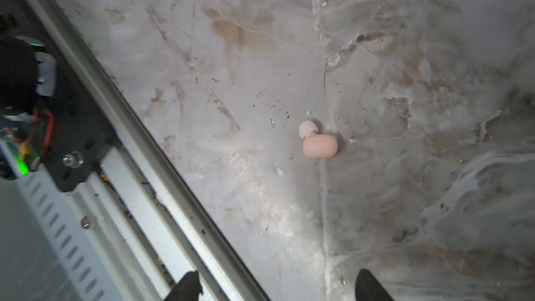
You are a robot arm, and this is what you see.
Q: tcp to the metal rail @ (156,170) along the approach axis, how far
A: 10.9 cm
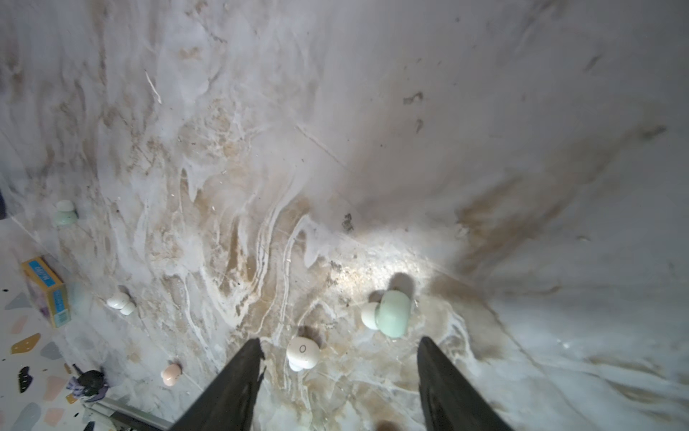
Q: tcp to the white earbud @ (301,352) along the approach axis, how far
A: 3.3 cm
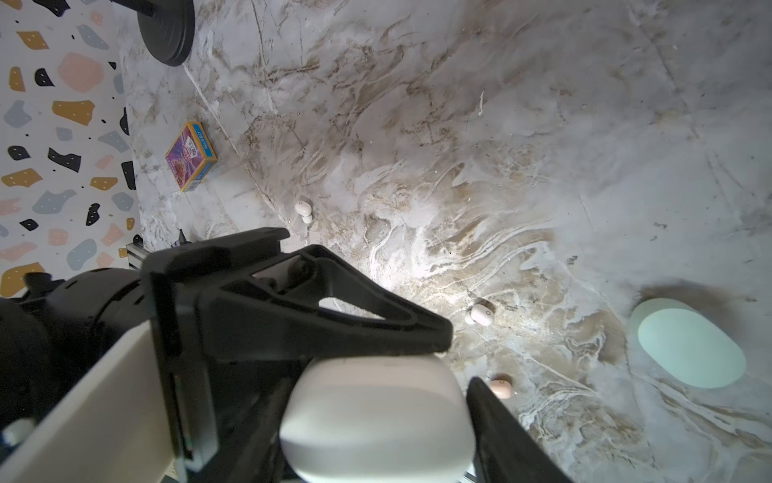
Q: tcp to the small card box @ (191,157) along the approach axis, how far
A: 34.9 cm
